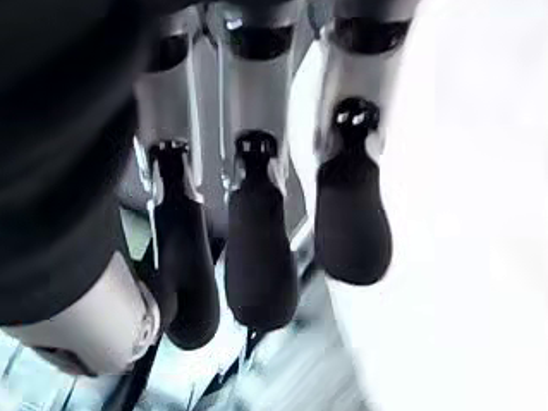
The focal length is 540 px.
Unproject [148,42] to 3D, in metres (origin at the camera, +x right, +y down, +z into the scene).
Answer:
(-0.017, -0.022, 0.074)

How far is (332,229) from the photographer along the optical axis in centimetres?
13.8

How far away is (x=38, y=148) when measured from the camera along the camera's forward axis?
0.065 metres

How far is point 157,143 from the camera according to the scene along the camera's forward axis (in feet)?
0.430

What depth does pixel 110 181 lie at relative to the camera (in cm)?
8.8

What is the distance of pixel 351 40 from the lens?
112mm

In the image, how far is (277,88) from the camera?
0.129m

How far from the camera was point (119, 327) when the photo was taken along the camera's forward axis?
0.411 feet

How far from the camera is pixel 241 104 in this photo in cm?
12.9

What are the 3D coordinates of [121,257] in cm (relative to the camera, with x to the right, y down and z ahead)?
(-3.5, 1.2, 12.0)

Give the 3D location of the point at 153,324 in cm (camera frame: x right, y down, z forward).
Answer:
(-3.2, 3.2, 14.1)

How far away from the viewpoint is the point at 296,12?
119mm

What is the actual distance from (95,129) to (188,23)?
5.1cm
